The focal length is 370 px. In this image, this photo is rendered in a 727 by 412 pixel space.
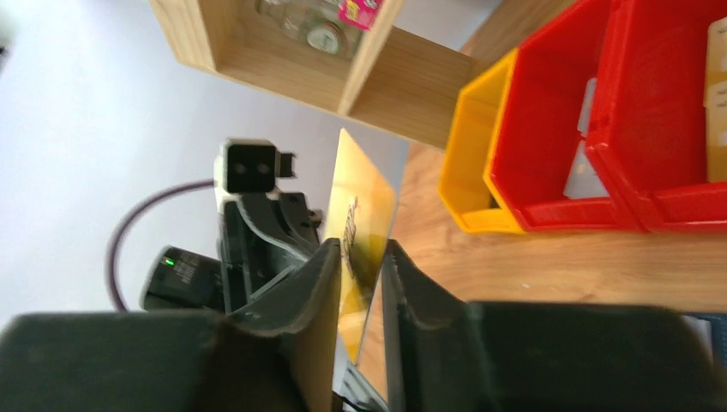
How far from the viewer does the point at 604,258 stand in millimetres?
287

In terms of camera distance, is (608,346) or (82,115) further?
(82,115)

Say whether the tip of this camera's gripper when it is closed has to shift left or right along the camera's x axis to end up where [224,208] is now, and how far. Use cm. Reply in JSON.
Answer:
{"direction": "left", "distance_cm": 9.2}

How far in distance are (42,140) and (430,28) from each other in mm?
876

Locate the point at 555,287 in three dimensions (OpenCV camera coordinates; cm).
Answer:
(17.6, 7.6, 32.9)

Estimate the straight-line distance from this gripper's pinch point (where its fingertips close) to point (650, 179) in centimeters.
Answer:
19.6

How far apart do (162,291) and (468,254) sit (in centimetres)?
36.5

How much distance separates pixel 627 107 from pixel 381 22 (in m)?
0.261

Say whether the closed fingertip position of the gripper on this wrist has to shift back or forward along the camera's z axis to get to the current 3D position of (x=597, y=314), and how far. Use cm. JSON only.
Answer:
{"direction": "back", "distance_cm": 11.5}

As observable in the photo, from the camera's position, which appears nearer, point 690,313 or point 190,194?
point 690,313

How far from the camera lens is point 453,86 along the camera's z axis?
671mm

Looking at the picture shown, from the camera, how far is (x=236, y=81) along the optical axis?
1.932ft

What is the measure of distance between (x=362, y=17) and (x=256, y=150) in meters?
0.234

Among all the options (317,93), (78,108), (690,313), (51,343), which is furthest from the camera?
(78,108)

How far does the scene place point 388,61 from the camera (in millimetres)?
647

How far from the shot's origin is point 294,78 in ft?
1.984

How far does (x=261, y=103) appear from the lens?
91.9 cm

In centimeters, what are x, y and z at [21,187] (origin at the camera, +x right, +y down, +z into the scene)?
(-71.2, -3.4, 76.7)

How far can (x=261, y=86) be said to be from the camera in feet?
1.940

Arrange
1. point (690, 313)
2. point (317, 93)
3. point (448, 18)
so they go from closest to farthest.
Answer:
point (690, 313) → point (317, 93) → point (448, 18)

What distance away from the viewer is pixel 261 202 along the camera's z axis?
0.267m

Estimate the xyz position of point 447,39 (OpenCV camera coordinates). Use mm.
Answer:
(191, -356, 792)

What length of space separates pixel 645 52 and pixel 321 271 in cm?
24.7

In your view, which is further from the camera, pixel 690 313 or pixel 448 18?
pixel 448 18

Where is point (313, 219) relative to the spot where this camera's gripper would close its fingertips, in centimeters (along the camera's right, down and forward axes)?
(-3.0, -0.6, 13.9)

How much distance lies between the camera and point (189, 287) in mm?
297

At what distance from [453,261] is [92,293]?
0.747 meters
